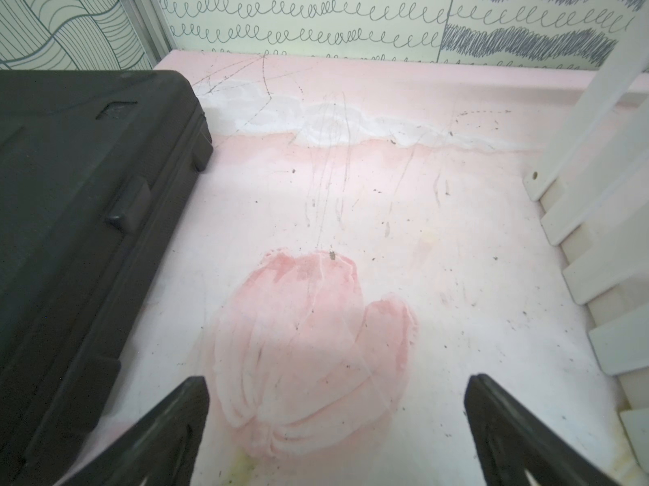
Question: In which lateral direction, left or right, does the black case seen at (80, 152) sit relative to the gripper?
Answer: Left.

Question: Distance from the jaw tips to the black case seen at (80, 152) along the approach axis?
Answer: 8.7 cm.

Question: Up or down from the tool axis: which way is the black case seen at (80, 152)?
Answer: Up.

